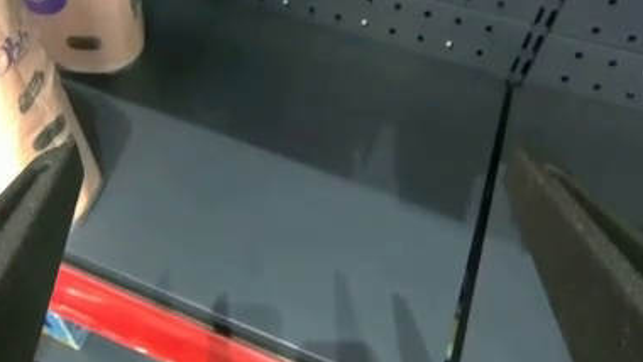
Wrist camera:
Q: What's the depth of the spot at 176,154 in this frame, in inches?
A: 15.9 inches.
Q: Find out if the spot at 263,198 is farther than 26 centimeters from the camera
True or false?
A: True.
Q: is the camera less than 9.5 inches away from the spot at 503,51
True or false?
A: False.
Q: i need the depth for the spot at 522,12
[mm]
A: 447 millimeters.
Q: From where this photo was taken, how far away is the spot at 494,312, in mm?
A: 363 millimeters.
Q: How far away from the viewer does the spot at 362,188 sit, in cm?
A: 40.5 centimeters.
